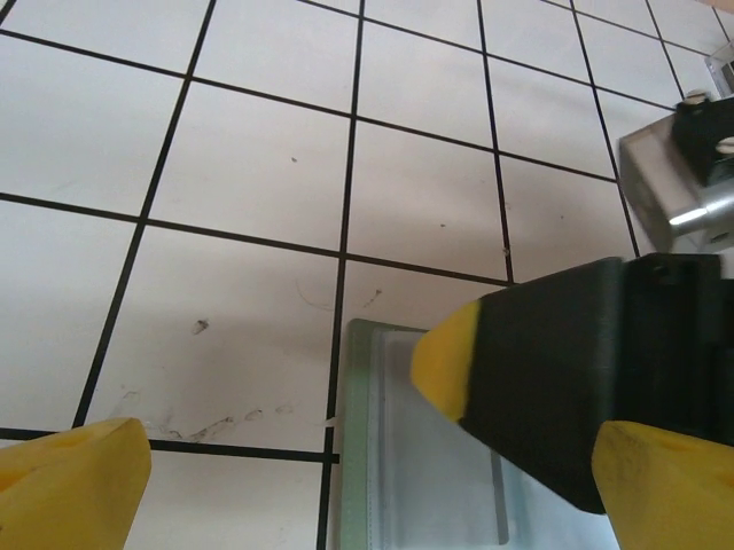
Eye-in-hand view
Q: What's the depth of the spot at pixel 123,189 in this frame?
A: roughly 222 mm
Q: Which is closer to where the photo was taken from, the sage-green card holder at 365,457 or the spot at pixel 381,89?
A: the sage-green card holder at 365,457
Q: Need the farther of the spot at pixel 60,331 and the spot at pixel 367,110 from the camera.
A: the spot at pixel 367,110
